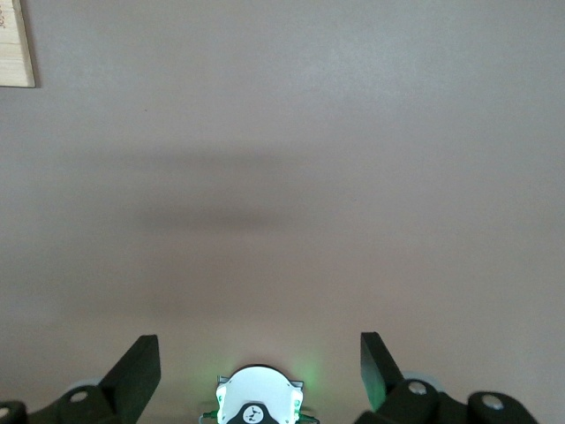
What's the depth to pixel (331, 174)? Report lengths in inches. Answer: 23.5 in
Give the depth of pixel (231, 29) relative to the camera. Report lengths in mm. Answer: 533 mm
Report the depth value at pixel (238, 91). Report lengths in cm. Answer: 56.1 cm
